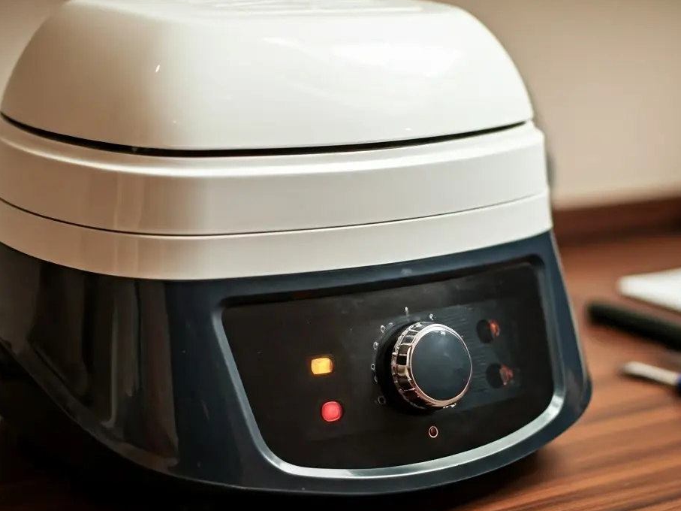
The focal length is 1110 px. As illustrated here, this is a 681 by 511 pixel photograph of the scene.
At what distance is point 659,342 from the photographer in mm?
836

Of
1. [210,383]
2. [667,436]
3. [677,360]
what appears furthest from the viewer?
[677,360]

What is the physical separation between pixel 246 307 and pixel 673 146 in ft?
2.53

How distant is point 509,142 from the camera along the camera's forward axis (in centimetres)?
60

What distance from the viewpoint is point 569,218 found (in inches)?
43.6

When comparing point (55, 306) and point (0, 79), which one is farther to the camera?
point (0, 79)

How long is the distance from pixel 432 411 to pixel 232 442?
106 millimetres

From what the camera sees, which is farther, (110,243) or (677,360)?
(677,360)

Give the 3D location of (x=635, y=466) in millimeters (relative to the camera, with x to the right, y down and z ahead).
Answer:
(168, 120, 628)

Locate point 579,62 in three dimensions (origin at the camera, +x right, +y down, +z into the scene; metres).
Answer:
(0.24, -0.19, 1.09)

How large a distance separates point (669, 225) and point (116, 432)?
81 centimetres

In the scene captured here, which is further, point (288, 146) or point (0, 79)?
point (0, 79)

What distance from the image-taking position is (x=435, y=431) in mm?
572

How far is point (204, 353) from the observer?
0.53 m

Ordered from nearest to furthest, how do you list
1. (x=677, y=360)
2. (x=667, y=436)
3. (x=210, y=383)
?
(x=210, y=383), (x=667, y=436), (x=677, y=360)

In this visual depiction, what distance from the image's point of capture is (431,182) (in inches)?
22.2

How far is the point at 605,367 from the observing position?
0.79 m

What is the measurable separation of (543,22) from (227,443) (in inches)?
26.1

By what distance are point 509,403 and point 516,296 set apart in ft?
0.19

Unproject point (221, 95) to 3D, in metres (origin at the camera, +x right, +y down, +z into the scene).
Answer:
(-0.06, -0.08, 0.53)

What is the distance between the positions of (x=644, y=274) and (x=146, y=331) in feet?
2.01

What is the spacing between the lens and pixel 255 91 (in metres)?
0.53

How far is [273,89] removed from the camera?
53 cm
